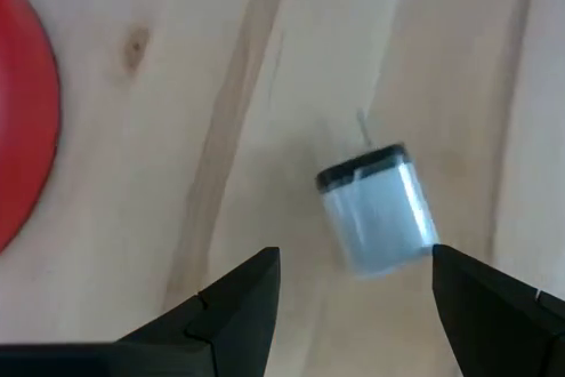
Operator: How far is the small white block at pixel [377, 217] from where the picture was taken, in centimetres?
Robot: approximately 11.2 cm
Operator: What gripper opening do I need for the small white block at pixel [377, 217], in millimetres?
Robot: approximately 29 mm
